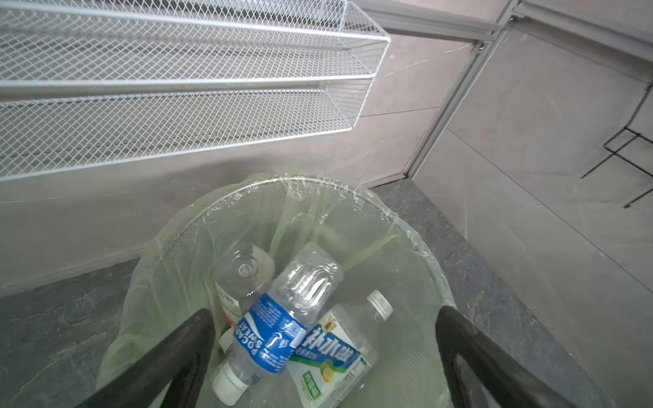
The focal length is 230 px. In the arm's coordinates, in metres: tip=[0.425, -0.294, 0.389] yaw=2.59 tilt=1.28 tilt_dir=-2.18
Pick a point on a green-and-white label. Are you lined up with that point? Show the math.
Green-and-white label: pixel (331, 356)
Going straight down, the gripper lands at: (287, 397)
Gap right in the image ~ 0.038 m
Gap up in the image ~ 0.028 m
Image right, in the arm's axes = (cos(yaw), sin(yaw)) = (cos(2.59), sin(2.59)) = (-0.852, 0.524)
Image up, in the arm's axes = (-sin(yaw), cos(yaw)) = (-0.524, -0.852)
Move = gap right * image right + gap up * image up = 0.038 * (-0.852, 0.524) + 0.028 * (-0.524, -0.852) = (-0.047, -0.004) m
Goal = tip + move = (0.425, -0.294) + (-0.047, -0.004) = (0.378, -0.298) m
Distance to move = sqrt((-0.047)**2 + (-0.004)**2) = 0.047 m
Lined up (within 0.02 m)? 0.047 >= 0.02, so no
